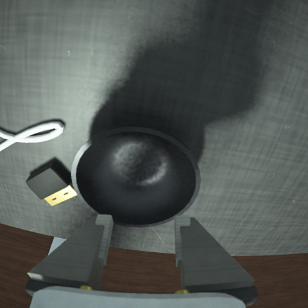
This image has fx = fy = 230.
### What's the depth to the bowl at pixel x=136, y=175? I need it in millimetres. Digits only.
175

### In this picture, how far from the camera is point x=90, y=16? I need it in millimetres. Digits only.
117

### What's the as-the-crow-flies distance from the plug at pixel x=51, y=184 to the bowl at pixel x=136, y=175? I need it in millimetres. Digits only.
69

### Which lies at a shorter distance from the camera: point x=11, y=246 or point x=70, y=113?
point x=70, y=113

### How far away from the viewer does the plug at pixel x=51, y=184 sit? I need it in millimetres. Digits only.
173

